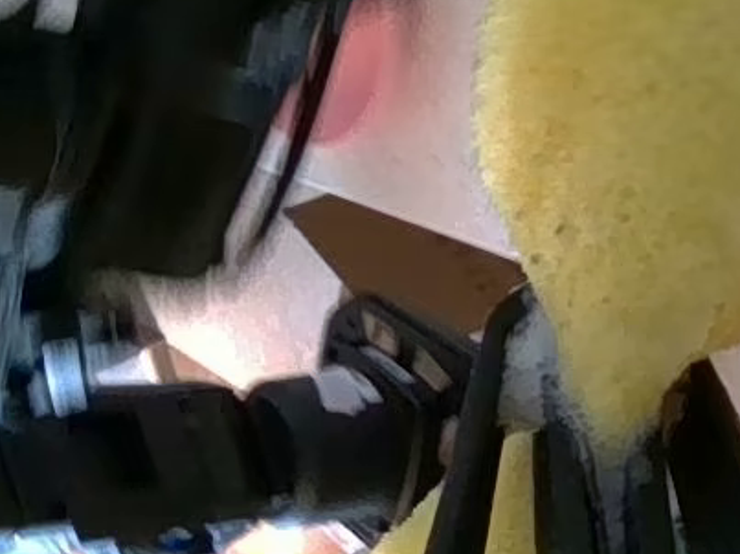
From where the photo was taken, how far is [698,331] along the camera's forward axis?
0.358ft

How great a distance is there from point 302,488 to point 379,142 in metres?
0.18

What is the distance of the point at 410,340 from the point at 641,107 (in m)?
0.58

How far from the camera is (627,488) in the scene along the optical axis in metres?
0.11

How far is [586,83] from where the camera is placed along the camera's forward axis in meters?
0.11

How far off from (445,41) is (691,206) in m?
0.41

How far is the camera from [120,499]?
0.52m

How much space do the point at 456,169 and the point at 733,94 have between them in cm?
43.9

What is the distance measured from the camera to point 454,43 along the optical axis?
0.51 metres

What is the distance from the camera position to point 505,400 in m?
0.12

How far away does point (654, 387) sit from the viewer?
0.361ft

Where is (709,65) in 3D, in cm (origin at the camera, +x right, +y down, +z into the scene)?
(3.1, -1.9, 10.6)

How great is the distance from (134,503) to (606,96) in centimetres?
45.4

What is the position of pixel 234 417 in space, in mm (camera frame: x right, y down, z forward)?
(-67, 72, 602)

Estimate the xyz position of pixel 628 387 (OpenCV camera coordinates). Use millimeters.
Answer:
(25, 11, 110)

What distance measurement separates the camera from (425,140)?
1.801 ft

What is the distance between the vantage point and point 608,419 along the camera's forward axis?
11.0 centimetres
